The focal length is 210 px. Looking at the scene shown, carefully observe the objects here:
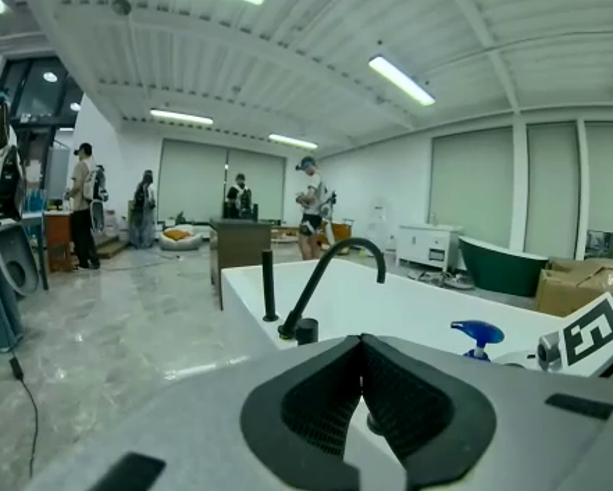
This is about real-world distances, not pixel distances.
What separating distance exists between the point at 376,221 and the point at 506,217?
253.6 cm

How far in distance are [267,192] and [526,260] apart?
572.4 centimetres

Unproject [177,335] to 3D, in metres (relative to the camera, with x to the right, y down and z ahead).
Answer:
(-0.944, 0.642, 1.408)

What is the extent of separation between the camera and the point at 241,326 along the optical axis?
0.75m

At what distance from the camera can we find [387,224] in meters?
4.29

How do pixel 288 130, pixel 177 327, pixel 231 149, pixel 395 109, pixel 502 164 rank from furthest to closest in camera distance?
pixel 231 149 → pixel 288 130 → pixel 395 109 → pixel 502 164 → pixel 177 327

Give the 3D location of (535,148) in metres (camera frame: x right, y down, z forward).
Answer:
(3.334, -1.461, 1.781)

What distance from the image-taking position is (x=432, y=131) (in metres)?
3.20

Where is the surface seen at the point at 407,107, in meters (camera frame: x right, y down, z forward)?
(1.689, -2.446, 2.967)

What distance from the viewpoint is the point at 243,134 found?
16.774ft

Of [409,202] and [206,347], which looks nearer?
[206,347]

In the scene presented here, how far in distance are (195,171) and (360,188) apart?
4.20 meters

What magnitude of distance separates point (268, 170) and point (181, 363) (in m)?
5.18

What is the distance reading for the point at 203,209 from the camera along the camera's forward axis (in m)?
5.40

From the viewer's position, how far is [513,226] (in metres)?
2.21

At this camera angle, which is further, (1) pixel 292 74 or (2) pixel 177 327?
(1) pixel 292 74

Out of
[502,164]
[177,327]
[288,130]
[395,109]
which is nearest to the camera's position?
[177,327]

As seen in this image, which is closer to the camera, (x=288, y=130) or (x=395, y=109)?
(x=395, y=109)

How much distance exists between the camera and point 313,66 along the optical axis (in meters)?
2.24

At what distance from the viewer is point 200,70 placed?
8.286 ft

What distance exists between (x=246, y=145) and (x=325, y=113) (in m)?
2.47

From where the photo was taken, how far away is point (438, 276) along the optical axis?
8.421ft

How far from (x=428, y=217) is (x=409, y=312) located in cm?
341.0
